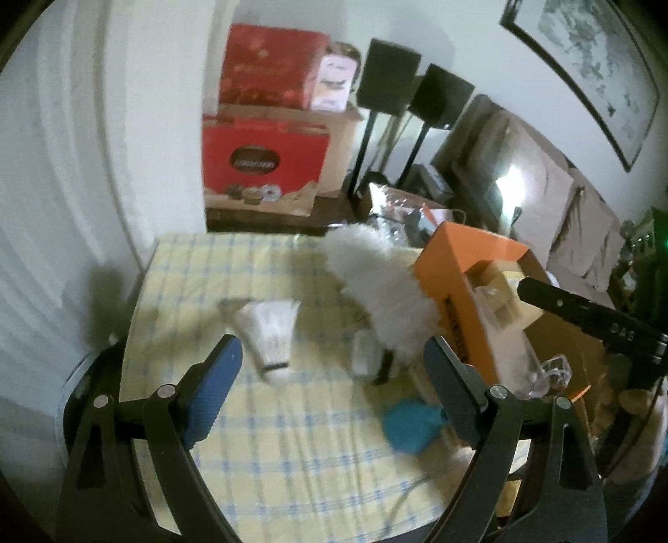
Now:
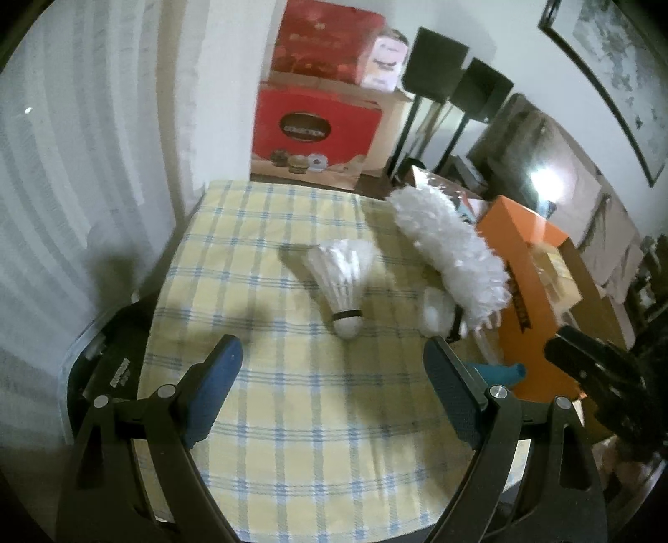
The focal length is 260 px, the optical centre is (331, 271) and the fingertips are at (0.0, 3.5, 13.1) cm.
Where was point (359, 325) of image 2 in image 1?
[286, 375]
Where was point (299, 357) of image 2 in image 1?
[238, 402]
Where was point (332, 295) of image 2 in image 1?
[261, 350]
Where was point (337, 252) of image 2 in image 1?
[259, 314]
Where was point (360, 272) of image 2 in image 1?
[282, 330]
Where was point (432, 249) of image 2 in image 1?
[362, 293]
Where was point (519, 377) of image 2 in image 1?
[442, 422]
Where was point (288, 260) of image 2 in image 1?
[226, 315]
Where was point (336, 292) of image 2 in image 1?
[263, 347]
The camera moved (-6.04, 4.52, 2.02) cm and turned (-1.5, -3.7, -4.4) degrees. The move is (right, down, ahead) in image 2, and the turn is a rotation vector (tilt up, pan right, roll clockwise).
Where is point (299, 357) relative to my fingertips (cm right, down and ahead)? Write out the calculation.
Match in image 1: (238, 402)
Lens distortion: too large to triangulate
Estimated depth ≈ 21.0 cm
Right of the camera ≈ -2.7 cm
Down from the camera ≈ 7.2 cm
From the fingertips = (right, down, depth) - fingertips = (-2.7, 7.2, 21.0) - (0.0, 3.5, 13.1) = (-2.7, 3.7, 7.9) cm
Would the fingertips close on that exact spot? no
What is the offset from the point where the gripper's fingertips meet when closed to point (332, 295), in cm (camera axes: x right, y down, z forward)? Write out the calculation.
Match in image 1: (261, 350)
Lens distortion: too large to triangulate
Estimated depth ≈ 22.2 cm
Right of the camera = (x - centre x) · depth / focal length = (332 - 331) · 22.2 / 260 = 0.1 cm
Down from the camera = (y - centre y) · depth / focal length = (295 - 271) · 22.2 / 260 = 2.0 cm
From the fingertips = (right, down, depth) - fingertips = (0.1, 2.0, 22.2) - (0.0, 3.5, 13.1) = (0.1, -1.5, 9.1) cm
Would the fingertips close on that exact spot? no
